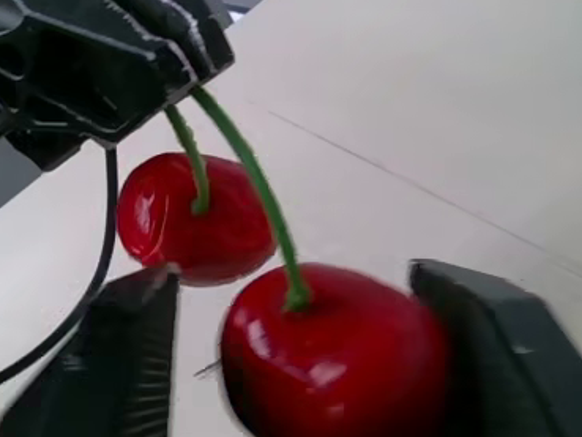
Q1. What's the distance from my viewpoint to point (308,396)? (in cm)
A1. 7.4 cm or so.

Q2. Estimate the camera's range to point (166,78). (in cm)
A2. It's about 8.2 cm away.

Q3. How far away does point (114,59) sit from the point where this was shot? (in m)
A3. Maybe 0.079 m.

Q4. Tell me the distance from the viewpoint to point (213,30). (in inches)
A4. 3.2 in, roughly.

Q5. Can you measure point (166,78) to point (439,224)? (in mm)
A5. Estimated: 331 mm.

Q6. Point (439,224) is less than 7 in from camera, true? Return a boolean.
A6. False

